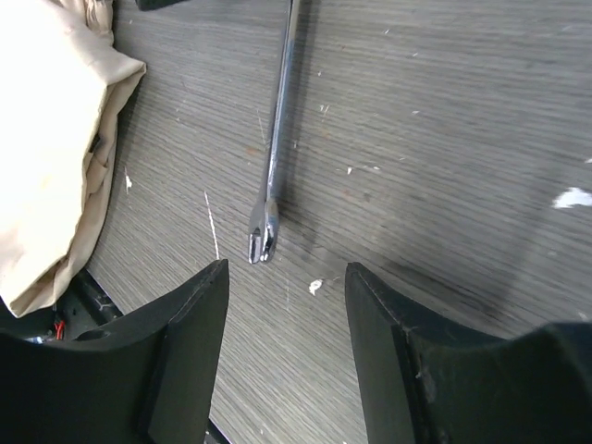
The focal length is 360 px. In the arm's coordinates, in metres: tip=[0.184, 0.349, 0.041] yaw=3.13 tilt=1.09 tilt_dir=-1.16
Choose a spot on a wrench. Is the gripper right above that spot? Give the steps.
Wrench: pixel (264, 222)
Where the gripper would land: (324, 267)
Error right in the picture ≈ -0.026 m
Error up in the picture ≈ 0.022 m
Picture right, in the arm's axes = (cos(yaw), sin(yaw)) = (cos(3.13), sin(3.13)) = (-1.000, 0.012)
Picture up, in the arm's axes = (-sin(yaw), cos(yaw)) = (-0.012, -1.000)
Move = error right × picture right + error up × picture up = -0.026 × (-1.000, 0.012) + 0.022 × (-0.012, -1.000) = (0.026, -0.022) m
Goal = tip + move = (0.184, 0.349) + (0.026, -0.022) = (0.210, 0.327) m
Length of the move = √(0.026² + (-0.022)²) = 0.034 m
Lined up (within 0.02 m)? 0.034 ≥ 0.02, so no
